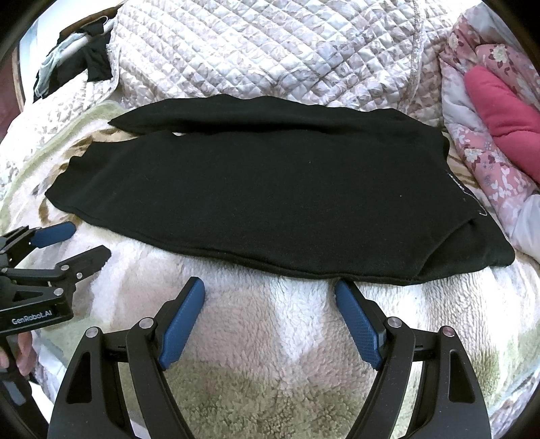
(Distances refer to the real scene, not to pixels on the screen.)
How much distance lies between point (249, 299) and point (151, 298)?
0.06m

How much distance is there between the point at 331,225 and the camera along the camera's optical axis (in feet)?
0.44

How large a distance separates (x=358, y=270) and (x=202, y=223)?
4.17 inches

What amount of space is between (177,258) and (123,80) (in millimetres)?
602

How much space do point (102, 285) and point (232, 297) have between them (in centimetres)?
10.0

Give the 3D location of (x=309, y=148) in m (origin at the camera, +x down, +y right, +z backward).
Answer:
(-0.082, 0.043, -0.203)

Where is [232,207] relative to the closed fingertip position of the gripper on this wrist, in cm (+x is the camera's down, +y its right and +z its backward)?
(-5.0, -2.8, -2.1)

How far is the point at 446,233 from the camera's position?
113 millimetres

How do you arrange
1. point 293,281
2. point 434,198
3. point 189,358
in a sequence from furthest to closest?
point 434,198, point 293,281, point 189,358

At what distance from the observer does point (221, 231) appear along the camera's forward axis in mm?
135

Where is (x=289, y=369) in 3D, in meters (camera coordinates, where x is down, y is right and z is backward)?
(0.071, 0.010, -0.086)

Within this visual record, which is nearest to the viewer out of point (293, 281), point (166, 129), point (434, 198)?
point (293, 281)

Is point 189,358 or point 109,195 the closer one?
point 189,358

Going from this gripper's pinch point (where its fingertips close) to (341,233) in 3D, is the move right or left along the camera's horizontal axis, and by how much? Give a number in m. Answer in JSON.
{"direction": "right", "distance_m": 0.046}

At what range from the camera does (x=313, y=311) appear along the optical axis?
0.351 ft

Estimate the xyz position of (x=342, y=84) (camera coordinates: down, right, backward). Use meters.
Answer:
(-0.294, 0.152, -0.338)

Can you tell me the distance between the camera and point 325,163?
0.18 metres

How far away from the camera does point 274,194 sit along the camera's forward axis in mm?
159

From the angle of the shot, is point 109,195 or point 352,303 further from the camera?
point 109,195

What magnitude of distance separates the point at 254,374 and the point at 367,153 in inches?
8.49

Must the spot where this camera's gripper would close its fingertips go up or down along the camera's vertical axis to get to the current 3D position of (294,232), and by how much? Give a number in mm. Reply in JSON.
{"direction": "up", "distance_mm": 33}

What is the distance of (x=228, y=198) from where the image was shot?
15.8 cm

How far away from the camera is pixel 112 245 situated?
135 mm

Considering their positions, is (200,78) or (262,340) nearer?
(262,340)

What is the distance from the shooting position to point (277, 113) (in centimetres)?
24.6

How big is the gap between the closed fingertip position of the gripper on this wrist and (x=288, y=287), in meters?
0.02
